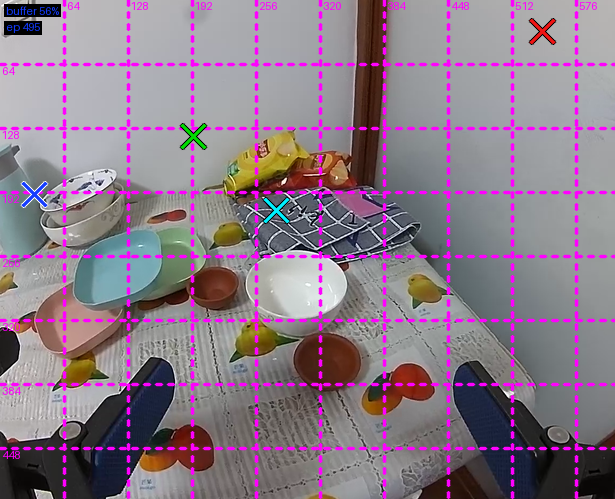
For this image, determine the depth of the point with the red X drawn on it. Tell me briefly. 308 mm from the camera.
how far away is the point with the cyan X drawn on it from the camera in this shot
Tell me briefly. Approximately 581 mm.
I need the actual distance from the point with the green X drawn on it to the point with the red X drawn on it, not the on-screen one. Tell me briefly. My estimate is 716 mm.
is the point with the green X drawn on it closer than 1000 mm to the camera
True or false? true
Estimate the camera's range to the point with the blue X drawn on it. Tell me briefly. About 537 mm.
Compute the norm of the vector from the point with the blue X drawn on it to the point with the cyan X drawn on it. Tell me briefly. It's about 554 mm.
